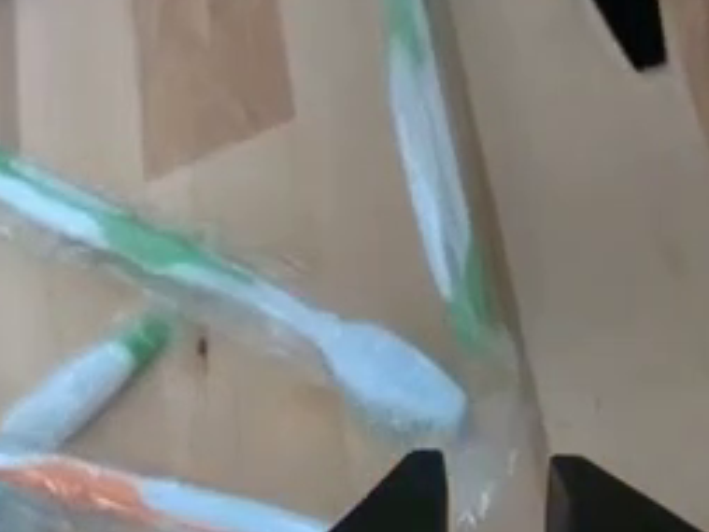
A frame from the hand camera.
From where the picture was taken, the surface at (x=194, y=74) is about 244 mm away.
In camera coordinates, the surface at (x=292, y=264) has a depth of 211 mm.
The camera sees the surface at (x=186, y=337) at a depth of 220 mm.
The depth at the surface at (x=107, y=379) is 223 mm.
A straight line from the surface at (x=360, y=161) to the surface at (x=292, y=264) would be 28 mm long.
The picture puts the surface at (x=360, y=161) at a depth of 210 mm.
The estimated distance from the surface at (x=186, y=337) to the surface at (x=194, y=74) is 71 mm.
